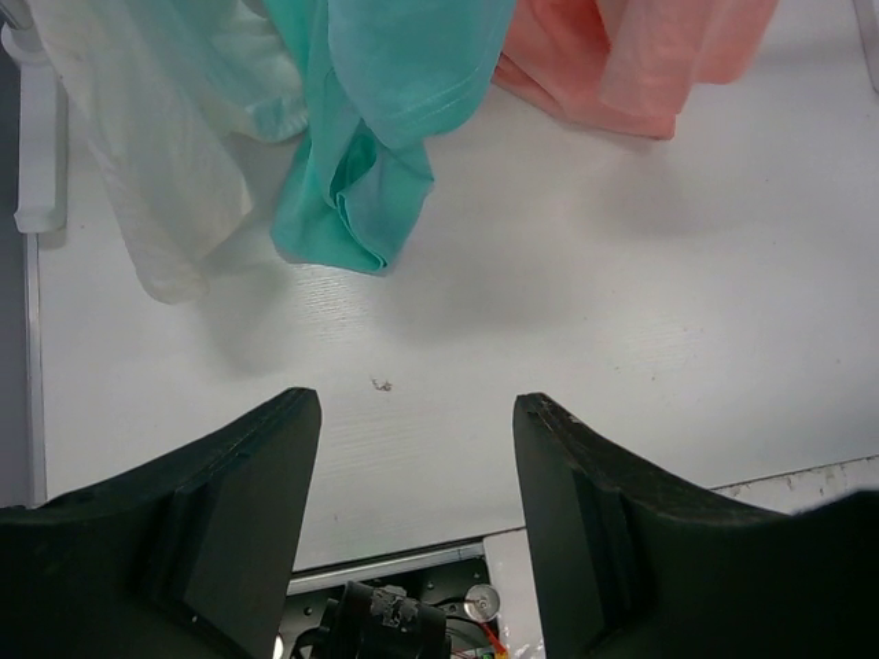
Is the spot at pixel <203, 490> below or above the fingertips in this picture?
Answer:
below
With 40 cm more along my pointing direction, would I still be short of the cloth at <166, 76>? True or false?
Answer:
false
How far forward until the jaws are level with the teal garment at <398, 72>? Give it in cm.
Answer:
17.1 cm
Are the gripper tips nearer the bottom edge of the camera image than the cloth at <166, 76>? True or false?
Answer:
true
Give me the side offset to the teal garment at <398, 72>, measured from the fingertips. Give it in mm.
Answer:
left: 12 mm
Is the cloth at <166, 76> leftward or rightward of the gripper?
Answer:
left
